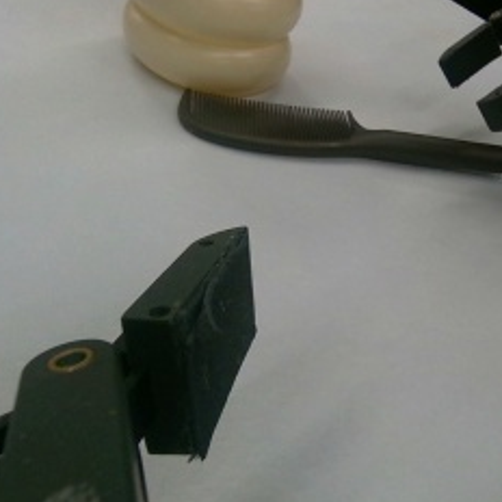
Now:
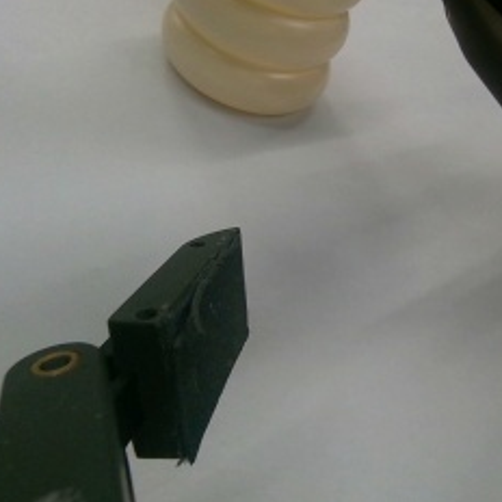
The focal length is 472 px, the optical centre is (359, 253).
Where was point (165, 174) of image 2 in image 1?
[143, 155]
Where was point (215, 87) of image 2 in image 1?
[182, 73]
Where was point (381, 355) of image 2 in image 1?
[375, 297]
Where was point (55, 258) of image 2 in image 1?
[44, 235]
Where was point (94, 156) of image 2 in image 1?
[72, 145]
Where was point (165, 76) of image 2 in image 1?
[133, 72]
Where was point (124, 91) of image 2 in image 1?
[94, 87]
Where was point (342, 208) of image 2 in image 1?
[321, 172]
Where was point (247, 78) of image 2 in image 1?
[212, 60]
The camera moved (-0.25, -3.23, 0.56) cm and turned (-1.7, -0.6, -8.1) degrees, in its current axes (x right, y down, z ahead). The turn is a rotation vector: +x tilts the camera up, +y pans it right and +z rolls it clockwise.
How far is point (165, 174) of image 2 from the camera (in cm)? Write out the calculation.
In image 1: (143, 155)
Lens distortion: small
Corrected for the turn = (143, 155) rotated by (1.7, 0.6, 8.1) degrees = (164, 112)
Shift in y = 112 - 174 = -62 px
Pixels from centre = 112 - 253 = -141 px
Depth = (focal length * move down - pixels from centre * move ahead) / shift = (472 * (-3.23) - (-141) * 0.56) / (-62) = (-1524.56 - (-78.96)) / (-62) = -1445.6 / (-62) = 23.3 cm
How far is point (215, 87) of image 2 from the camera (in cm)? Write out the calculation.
In image 1: (182, 73)
Lens distortion: small
Corrected for the turn = (182, 73) rotated by (1.7, 0.6, 8.1) degrees = (214, 34)
Shift in y = 34 - 87 = -53 px
Pixels from centre = 34 - 253 = -219 px
Depth = (focal length * move down - pixels from centre * move ahead) / shift = (472 * (-3.23) - (-219) * 0.56) / (-53) = (-1524.56 - (-122.64)) / (-53) = -1401.92 / (-53) = 26.5 cm
